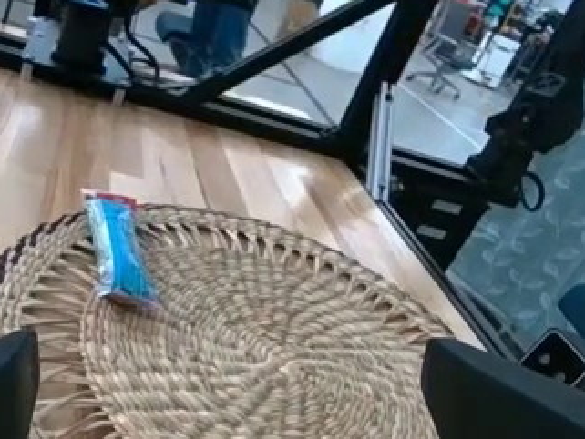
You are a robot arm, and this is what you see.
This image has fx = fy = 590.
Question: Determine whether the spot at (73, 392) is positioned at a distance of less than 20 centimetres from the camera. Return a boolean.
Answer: False

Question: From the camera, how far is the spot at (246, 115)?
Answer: About 77.7 centimetres

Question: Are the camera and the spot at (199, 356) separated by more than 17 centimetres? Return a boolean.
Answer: True

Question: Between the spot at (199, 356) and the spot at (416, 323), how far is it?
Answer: About 20.6 centimetres

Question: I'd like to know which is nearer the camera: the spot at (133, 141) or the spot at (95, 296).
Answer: The spot at (95, 296)

